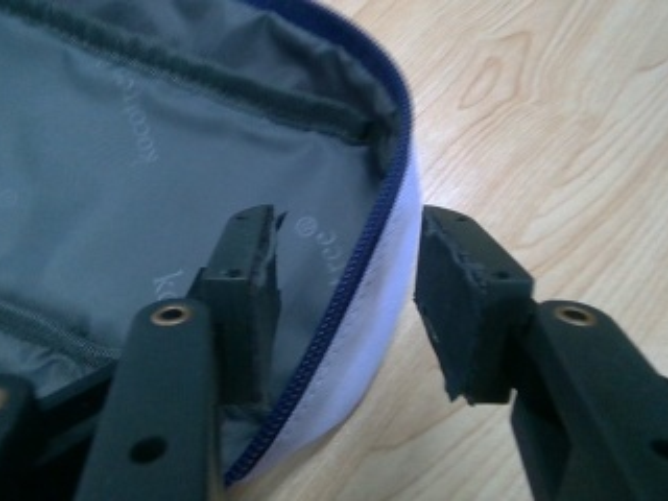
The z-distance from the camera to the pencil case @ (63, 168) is 14.9 centimetres.
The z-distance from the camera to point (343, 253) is 14.1 centimetres.
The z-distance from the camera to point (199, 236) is 14.2 centimetres.
